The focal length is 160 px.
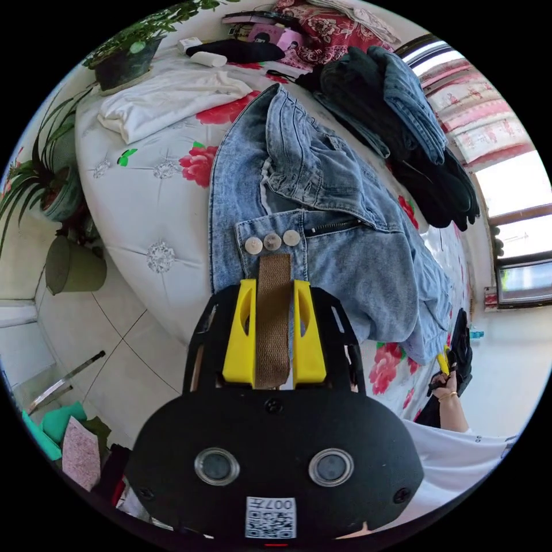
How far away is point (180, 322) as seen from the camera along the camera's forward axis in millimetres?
207

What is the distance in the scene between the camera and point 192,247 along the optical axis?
0.21m

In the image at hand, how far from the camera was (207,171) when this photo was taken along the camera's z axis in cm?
23.2

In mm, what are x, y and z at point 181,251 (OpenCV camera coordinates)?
(-139, -42, 206)

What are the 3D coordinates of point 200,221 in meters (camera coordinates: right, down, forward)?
(-0.119, -0.089, 0.220)

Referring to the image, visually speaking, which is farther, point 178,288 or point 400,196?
point 400,196

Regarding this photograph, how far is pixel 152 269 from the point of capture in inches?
7.59

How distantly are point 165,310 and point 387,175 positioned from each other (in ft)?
2.70

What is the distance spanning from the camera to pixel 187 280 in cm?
20.7

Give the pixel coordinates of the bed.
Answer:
(133, 190)

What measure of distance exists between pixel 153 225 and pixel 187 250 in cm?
7.2

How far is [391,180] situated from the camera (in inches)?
19.14

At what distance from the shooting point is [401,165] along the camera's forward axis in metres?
0.48

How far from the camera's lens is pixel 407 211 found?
0.51 meters

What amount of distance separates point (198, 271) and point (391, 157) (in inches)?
33.16

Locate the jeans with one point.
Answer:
(322, 230)

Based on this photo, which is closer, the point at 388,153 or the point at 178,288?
the point at 178,288

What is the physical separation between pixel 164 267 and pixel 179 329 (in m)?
0.10

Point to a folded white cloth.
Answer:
(167, 100)
